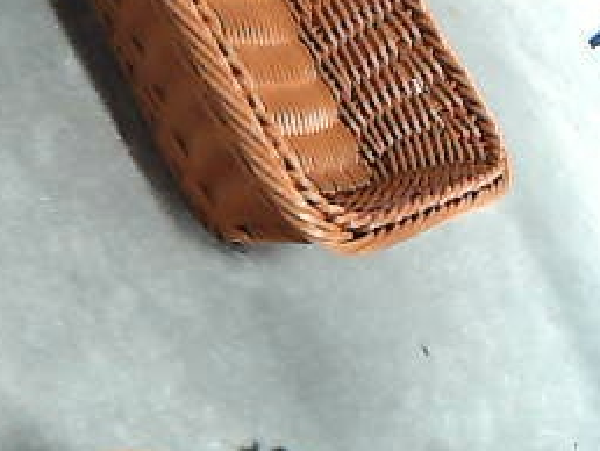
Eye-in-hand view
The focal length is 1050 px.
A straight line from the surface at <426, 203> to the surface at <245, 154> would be 8.7 cm long.
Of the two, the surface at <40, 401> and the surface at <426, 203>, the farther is the surface at <426, 203>.
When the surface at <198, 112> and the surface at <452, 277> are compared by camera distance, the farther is the surface at <452, 277>.
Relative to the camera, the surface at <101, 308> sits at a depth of 35.0 cm.
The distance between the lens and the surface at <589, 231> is 72.5 cm.
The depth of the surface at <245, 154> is 37.7 cm.
